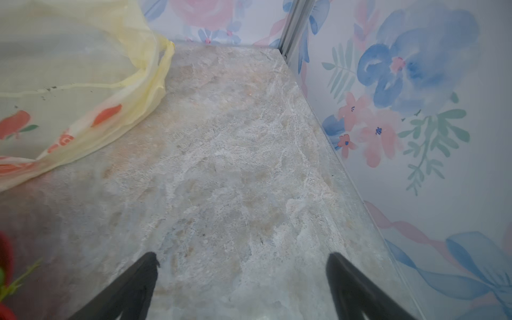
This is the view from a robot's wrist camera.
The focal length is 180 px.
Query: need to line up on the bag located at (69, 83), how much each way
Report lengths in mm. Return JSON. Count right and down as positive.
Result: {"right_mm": -300, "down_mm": -62}
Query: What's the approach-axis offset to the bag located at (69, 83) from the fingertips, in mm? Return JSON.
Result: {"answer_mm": 262}
